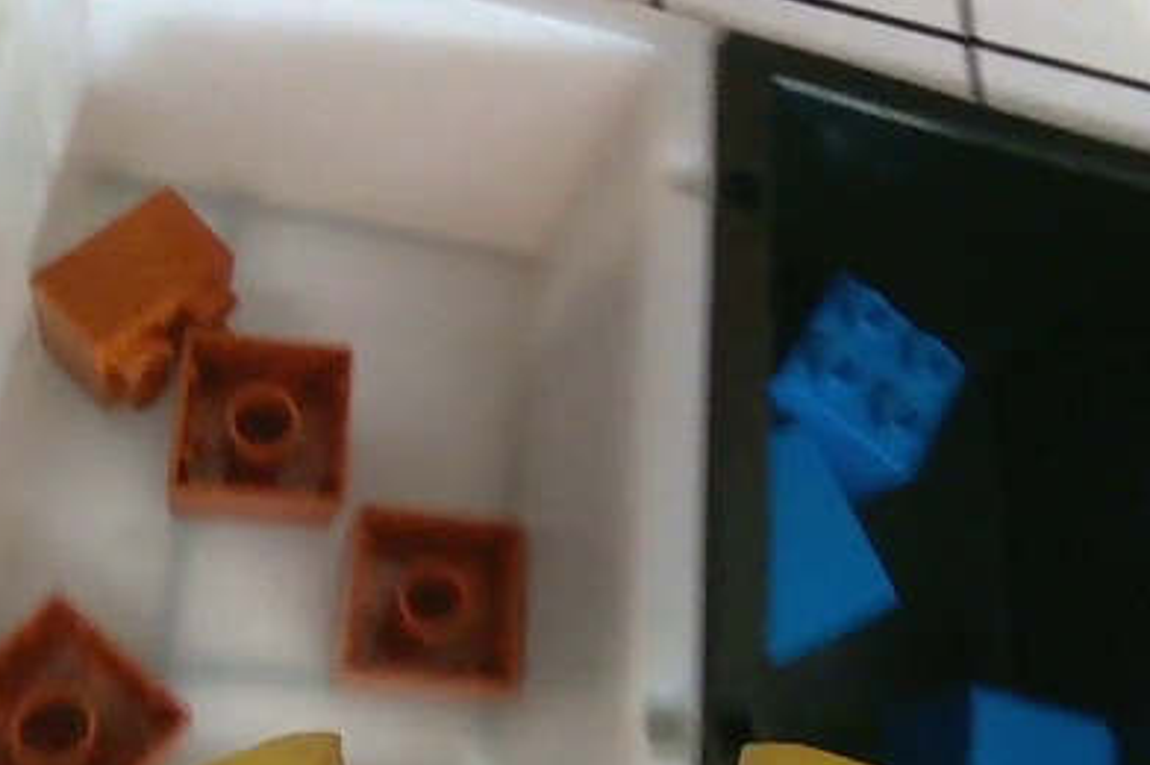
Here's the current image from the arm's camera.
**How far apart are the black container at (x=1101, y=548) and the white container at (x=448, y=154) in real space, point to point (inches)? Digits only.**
6.3

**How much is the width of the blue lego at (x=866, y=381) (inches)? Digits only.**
1.3

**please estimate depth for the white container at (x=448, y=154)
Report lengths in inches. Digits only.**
9.1

